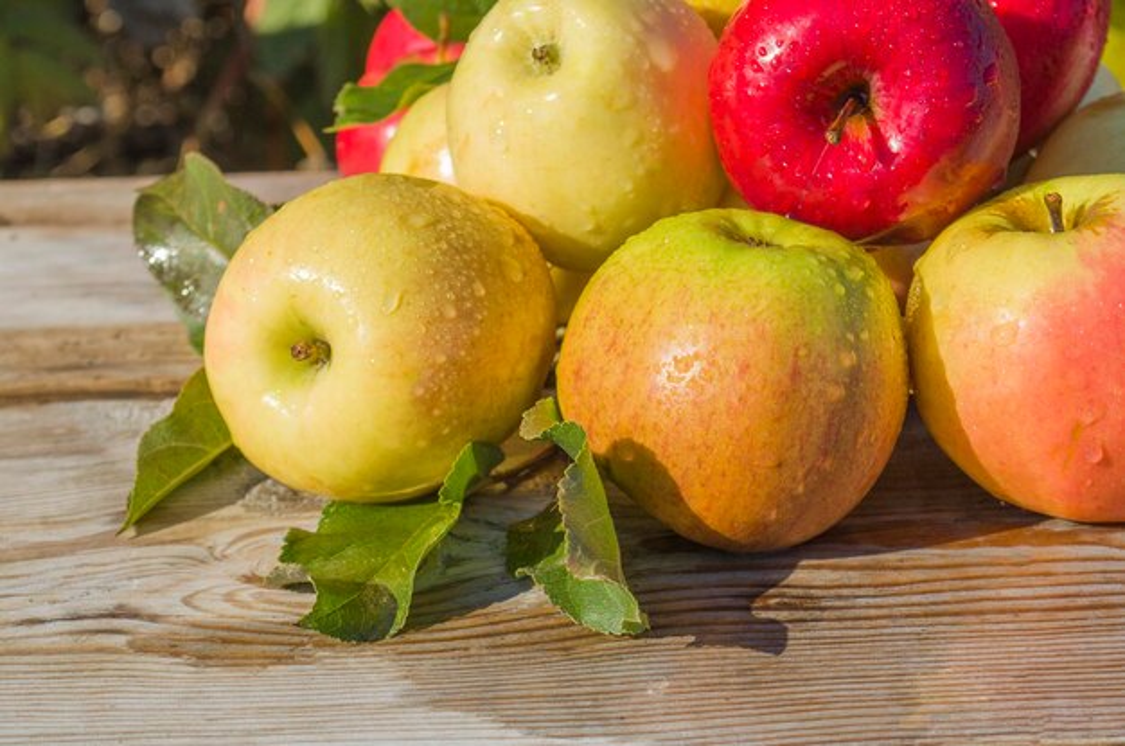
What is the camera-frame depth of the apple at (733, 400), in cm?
53.1
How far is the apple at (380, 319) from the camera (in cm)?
55.2
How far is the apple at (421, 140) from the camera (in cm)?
61.5
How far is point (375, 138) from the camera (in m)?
0.691
